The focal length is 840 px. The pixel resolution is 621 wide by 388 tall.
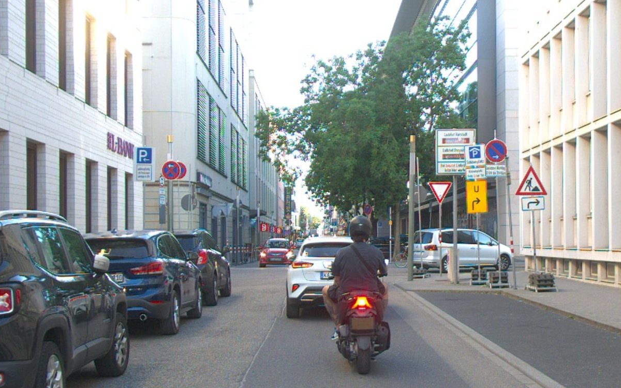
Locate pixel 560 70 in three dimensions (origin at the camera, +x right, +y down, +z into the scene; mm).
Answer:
(7694, -3639, 25454)

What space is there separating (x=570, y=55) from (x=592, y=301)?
9.79 meters

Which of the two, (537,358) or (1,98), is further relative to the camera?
(1,98)

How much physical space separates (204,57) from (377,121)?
36.4 ft

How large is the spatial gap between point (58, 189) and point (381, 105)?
24433 millimetres

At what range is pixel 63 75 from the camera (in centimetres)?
2335

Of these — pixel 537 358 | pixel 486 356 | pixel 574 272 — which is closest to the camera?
pixel 537 358

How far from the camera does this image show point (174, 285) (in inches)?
511

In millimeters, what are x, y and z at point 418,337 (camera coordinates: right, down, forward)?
(1652, 2094, 12672)

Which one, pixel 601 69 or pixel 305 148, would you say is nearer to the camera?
pixel 601 69

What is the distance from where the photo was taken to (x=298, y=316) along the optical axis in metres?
15.5

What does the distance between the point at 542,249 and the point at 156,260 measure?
56.1ft

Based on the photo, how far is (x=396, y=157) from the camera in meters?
42.7

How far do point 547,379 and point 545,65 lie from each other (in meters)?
19.6

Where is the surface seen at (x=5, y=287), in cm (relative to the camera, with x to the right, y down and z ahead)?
(-223, 66, 630)

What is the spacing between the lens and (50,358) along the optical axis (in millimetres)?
6763

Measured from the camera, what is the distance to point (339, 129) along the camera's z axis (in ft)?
139

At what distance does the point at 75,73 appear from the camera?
923 inches

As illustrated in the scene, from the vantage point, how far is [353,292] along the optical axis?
9546 millimetres

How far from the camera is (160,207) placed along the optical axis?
144 feet

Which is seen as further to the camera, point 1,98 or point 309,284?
point 1,98

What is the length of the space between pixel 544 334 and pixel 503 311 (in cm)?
393

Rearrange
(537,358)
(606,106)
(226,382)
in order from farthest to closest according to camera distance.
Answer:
(606,106), (537,358), (226,382)
